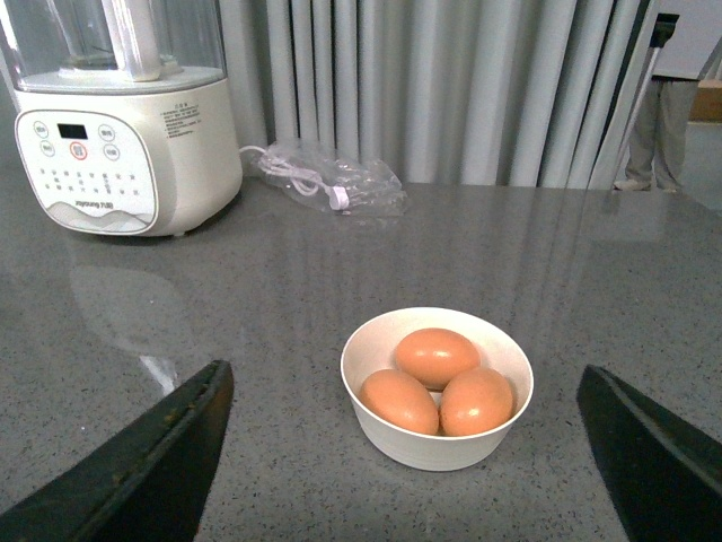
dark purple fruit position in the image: Not visible
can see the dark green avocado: No
more distant of the point at (260, 462) / the point at (630, 402): The point at (260, 462)
white bowl position in the image: (433, 445)
depth reading for the point at (546, 37): 60.0 cm
